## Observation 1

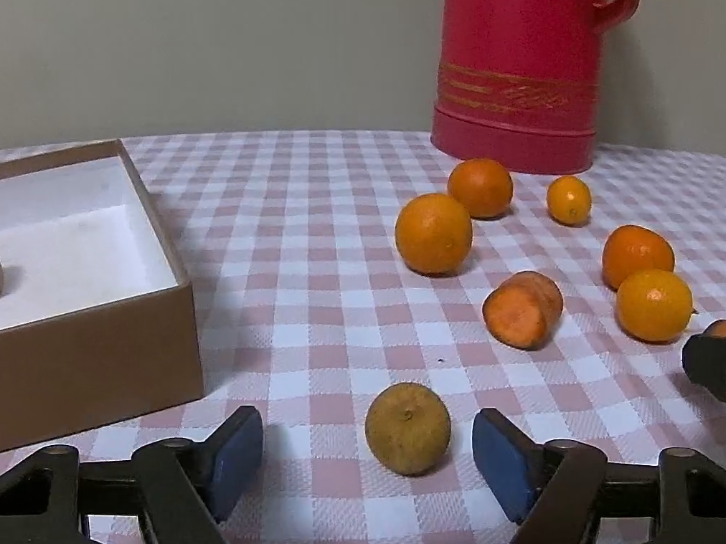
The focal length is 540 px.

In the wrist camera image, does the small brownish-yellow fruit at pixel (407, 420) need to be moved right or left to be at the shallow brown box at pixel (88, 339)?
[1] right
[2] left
[2]
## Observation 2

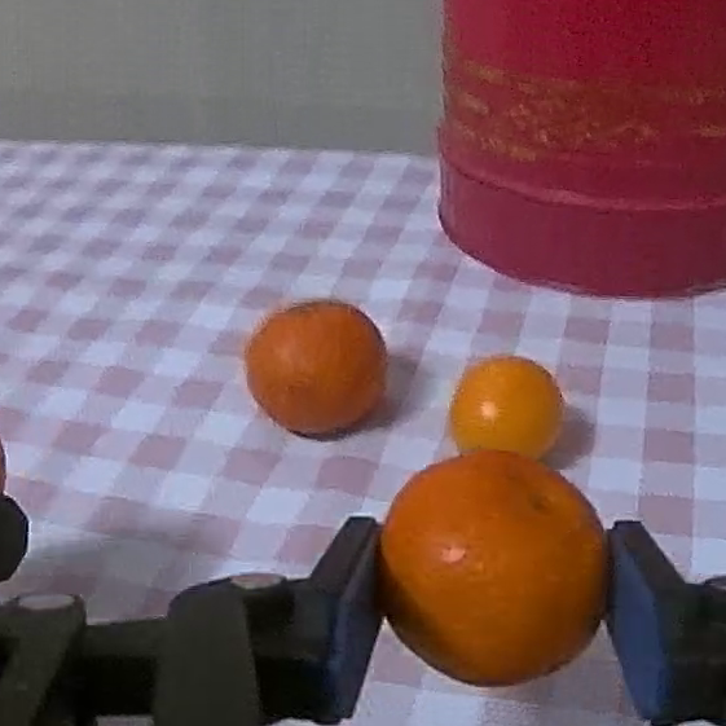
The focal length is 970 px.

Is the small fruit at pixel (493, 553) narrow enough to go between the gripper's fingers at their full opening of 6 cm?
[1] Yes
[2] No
[1]
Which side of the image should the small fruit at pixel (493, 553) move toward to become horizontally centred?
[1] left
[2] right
[1]
